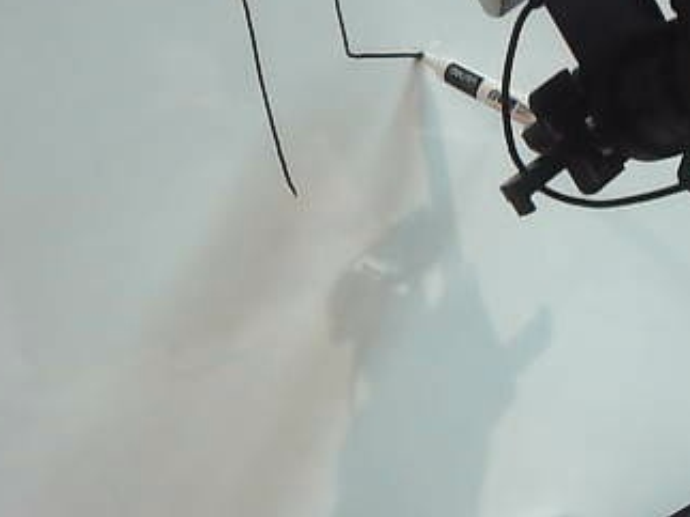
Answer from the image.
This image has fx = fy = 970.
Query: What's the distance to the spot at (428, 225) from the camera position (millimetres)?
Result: About 631 millimetres.
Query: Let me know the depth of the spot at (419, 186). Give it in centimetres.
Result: About 62.4 centimetres.
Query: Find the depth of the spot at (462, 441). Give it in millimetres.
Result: About 668 millimetres.
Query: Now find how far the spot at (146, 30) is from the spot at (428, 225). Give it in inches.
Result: About 8.1 inches.
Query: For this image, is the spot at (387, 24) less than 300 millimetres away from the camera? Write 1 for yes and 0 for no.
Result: 0
